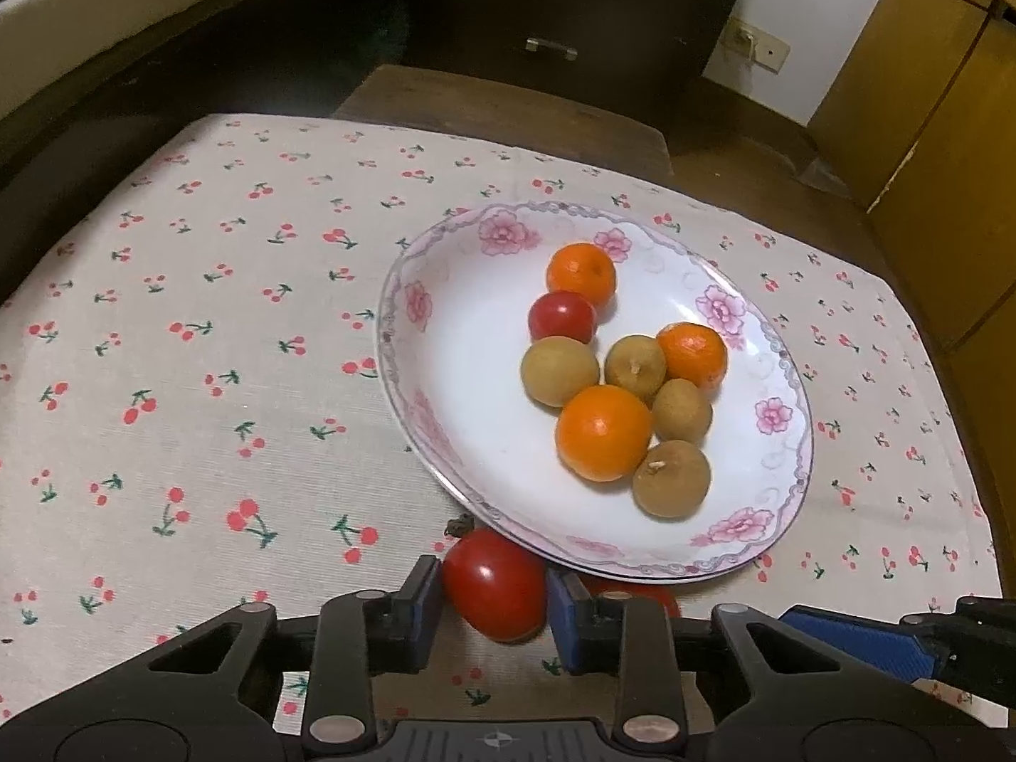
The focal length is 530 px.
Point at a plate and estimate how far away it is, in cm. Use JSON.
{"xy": [421, 425], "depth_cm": 16.6}
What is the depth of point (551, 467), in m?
0.20
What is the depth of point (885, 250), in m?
0.81
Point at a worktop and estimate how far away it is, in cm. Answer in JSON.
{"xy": [144, 432], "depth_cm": 17.0}
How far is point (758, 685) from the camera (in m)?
0.07
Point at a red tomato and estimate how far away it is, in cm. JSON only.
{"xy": [496, 586], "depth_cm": 14.6}
